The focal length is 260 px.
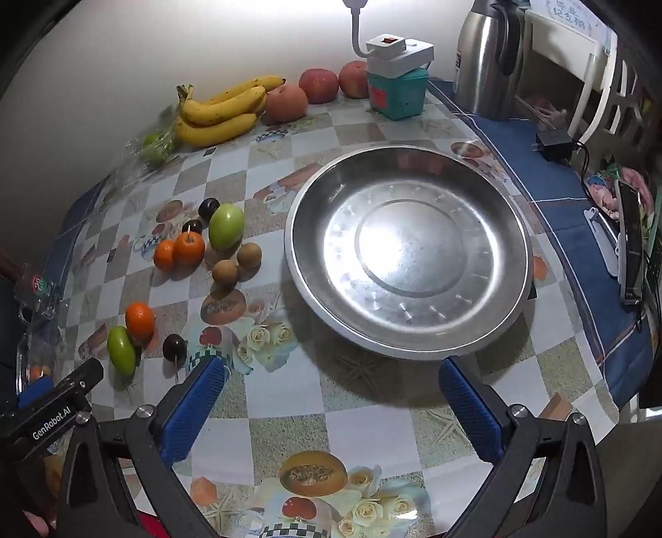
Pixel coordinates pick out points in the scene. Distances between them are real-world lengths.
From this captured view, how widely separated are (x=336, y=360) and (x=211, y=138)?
40.4cm

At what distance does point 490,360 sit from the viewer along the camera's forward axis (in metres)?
0.178

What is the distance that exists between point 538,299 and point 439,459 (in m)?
0.178

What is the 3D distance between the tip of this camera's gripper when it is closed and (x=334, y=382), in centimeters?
7.4

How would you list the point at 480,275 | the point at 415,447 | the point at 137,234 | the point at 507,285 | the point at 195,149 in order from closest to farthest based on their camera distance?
the point at 415,447, the point at 507,285, the point at 480,275, the point at 137,234, the point at 195,149

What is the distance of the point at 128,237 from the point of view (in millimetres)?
306

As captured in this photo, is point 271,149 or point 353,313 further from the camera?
point 271,149

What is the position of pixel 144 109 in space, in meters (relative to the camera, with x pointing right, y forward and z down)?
(-0.418, 0.351, -0.397)

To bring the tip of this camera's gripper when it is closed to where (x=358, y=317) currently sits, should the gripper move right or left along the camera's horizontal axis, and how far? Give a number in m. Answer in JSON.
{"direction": "right", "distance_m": 0.022}

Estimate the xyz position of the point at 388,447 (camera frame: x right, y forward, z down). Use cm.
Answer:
(4.5, 16.1, 12.5)

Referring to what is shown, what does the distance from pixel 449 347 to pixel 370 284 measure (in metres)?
0.089

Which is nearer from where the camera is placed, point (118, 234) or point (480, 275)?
point (480, 275)

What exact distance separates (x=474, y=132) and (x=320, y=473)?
0.478m

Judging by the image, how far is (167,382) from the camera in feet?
0.671

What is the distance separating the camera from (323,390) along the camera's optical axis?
0.189 metres

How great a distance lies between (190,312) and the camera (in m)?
0.235

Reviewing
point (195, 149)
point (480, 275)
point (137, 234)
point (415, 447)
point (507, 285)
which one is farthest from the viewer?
point (195, 149)

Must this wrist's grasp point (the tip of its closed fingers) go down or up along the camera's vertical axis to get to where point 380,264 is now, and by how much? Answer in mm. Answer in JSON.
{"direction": "up", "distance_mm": 55}

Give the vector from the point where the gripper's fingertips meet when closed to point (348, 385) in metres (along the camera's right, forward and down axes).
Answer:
(0.013, 0.060, 0.043)

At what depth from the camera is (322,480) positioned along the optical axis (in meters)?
0.154

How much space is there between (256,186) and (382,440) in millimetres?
308

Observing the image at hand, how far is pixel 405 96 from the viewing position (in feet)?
0.944

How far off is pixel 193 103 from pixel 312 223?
362 mm

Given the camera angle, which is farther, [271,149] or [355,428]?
[271,149]

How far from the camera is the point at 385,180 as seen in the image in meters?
0.266

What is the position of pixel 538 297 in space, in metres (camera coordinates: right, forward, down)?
(0.209, 0.190, 0.013)

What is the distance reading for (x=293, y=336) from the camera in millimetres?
211
